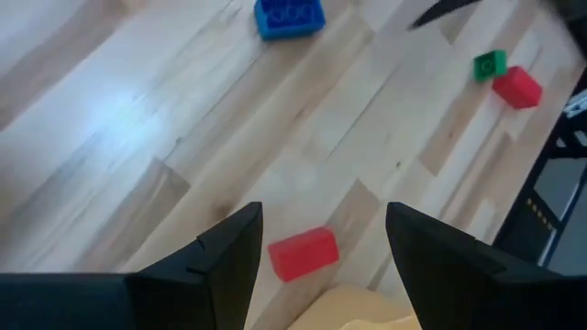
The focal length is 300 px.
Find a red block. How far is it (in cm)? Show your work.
Pixel: (304, 252)
Endpoints: (273, 265), (335, 242)
Span in pixels = sqrt((335 - 273)^2 + (265 - 242)^2) = 66 px
True span ≈ 6.4 cm
Depth = focal length * true span / span in pixels = 300 * 6.4 / 66 = 29.1 cm
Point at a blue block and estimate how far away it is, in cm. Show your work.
Pixel: (290, 18)
Endpoints: (257, 20), (325, 20)
Span in pixels = 325 - 257 = 68 px
True span ≈ 6.8 cm
Depth = focal length * true span / span in pixels = 300 * 6.8 / 68 = 30.0 cm
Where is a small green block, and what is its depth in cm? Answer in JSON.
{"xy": [492, 60], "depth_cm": 38.7}
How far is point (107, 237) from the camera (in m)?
0.247
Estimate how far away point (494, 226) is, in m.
0.419
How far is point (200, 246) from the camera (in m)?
0.072
